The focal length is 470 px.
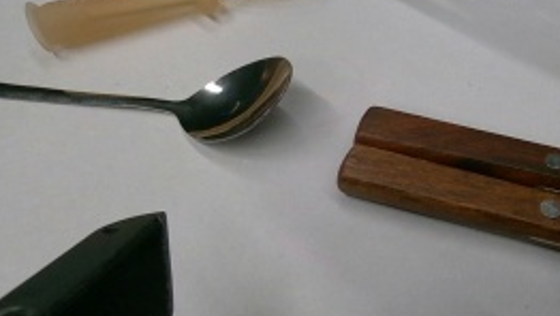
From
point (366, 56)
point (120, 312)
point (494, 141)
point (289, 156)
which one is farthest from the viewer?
point (366, 56)

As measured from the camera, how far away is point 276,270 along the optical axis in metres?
0.133

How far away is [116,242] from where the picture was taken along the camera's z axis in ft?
0.250

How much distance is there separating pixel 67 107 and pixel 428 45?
0.476 ft

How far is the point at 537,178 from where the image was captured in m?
0.125

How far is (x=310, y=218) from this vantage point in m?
0.141

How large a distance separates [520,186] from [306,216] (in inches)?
2.49

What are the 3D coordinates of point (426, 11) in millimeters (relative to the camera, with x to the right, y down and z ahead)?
(62, -62, 195)

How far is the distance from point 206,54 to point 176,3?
0.103ft

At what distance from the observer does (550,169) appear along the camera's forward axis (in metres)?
0.124

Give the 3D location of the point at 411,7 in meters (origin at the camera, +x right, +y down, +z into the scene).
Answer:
(0.057, -0.065, 0.199)

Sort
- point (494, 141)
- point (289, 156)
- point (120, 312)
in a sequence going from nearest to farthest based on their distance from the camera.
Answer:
1. point (120, 312)
2. point (494, 141)
3. point (289, 156)

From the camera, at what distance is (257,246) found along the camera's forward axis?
5.47 inches

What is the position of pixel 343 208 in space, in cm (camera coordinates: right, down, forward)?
(2.0, 1.6, 14.2)

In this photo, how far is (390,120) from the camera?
0.480 ft

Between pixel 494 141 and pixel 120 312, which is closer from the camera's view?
pixel 120 312

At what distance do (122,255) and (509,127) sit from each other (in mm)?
128

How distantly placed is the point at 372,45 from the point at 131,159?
101 mm

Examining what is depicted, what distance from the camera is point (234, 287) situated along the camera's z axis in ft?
0.434

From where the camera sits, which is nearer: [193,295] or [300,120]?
[193,295]

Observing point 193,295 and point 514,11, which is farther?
point 514,11

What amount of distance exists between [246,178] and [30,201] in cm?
7.5

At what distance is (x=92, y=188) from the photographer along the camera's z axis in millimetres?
167
